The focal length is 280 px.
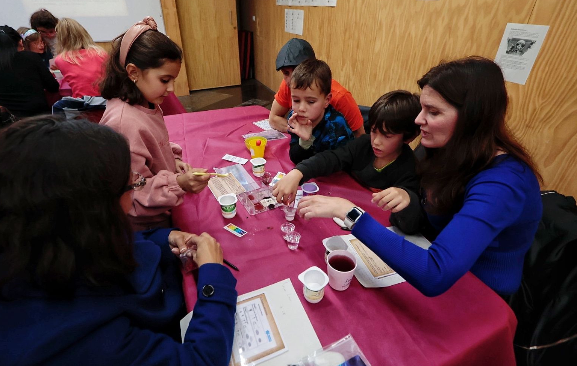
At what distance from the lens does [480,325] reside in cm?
83

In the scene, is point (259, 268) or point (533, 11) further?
point (533, 11)

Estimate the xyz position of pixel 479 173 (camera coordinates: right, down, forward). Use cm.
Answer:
(66, -3, 95)

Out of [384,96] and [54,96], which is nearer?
[384,96]

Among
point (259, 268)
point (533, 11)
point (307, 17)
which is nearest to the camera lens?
point (259, 268)

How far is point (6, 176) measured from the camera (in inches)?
21.9

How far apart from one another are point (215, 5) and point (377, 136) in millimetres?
5433

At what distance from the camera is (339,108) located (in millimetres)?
2002

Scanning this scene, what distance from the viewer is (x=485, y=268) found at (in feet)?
3.41

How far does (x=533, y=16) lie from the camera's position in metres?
1.59

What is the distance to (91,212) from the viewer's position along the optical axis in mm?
622

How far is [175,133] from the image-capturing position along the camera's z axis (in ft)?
6.92

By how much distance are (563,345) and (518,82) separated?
59.1 inches

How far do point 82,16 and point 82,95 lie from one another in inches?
110

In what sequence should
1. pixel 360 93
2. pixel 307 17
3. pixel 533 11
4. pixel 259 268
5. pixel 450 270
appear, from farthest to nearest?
pixel 307 17 > pixel 360 93 > pixel 533 11 > pixel 259 268 > pixel 450 270

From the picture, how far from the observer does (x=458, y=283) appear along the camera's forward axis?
38.0 inches

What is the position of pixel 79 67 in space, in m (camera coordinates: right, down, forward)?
(-2.14, -1.18, 2.86)

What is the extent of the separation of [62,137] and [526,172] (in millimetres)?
1351

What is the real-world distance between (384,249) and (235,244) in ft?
1.86

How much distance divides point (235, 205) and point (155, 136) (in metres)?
0.59

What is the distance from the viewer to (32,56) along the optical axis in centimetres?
290

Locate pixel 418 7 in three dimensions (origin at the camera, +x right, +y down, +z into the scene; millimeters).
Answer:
(1068, -1436, 2240)

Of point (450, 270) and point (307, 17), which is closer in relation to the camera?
point (450, 270)
